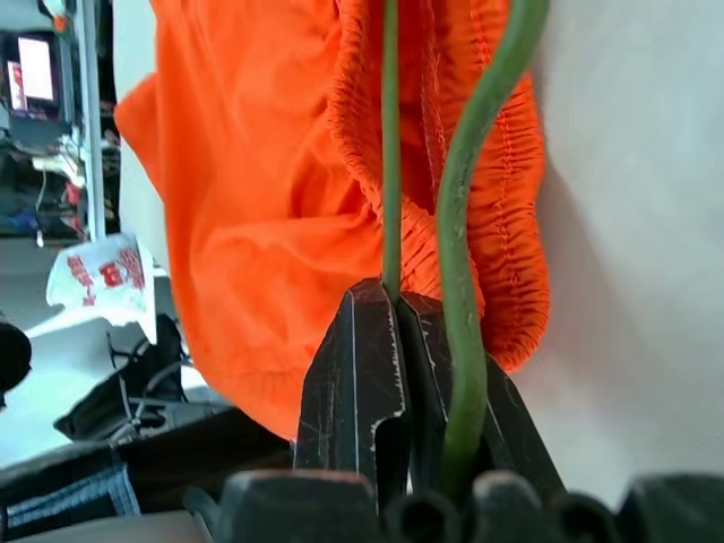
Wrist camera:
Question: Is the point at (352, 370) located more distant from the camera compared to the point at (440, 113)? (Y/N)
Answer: N

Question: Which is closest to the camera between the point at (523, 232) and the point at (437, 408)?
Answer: the point at (437, 408)

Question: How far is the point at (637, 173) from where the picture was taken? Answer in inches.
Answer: 4.0 in

